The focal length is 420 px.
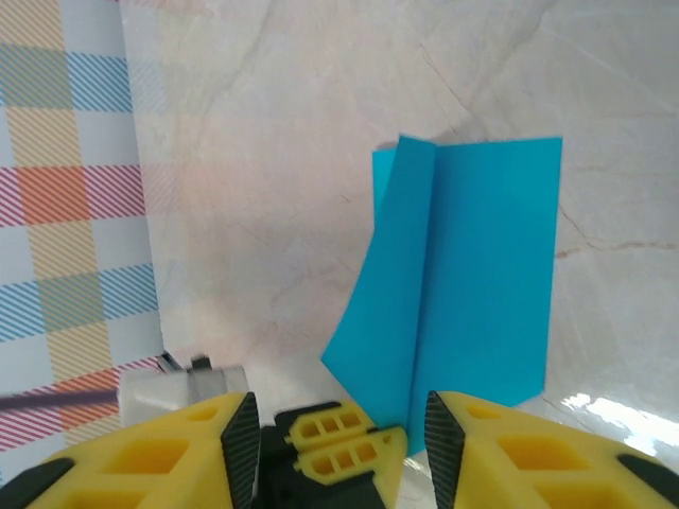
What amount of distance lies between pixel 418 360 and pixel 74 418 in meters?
0.711

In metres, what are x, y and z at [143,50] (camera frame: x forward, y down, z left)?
(0.553, -0.276, 0.255)

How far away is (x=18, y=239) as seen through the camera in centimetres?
62.4

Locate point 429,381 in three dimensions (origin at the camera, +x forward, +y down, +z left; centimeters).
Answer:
(21.6, 6.5, -4.9)

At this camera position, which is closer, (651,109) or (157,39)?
(651,109)

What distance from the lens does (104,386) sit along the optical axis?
71.8 cm

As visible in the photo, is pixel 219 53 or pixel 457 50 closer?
pixel 457 50

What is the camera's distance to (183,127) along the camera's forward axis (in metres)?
0.468

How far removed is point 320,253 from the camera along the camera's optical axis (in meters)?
0.281

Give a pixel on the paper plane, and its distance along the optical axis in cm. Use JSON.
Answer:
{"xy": [477, 266], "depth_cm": 18.3}

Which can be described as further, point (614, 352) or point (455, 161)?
point (455, 161)

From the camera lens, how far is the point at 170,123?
0.505m

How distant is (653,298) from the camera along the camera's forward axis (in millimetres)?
131

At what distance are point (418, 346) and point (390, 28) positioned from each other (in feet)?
0.526

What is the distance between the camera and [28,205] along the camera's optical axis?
0.626 metres

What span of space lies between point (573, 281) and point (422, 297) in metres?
0.075

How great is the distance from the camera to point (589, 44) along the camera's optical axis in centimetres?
13.5

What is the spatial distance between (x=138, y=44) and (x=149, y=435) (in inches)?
25.18
